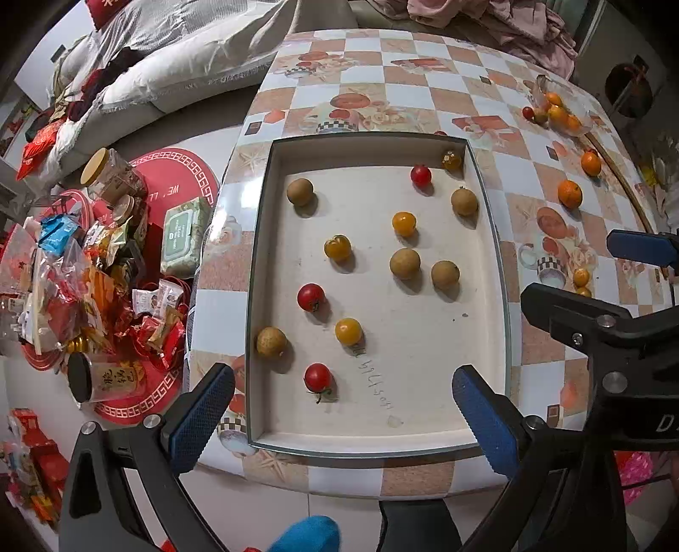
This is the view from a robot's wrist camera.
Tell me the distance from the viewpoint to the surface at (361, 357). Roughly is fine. 211 mm
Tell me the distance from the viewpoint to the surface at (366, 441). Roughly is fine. 194 mm
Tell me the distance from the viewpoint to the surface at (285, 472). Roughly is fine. 194 mm
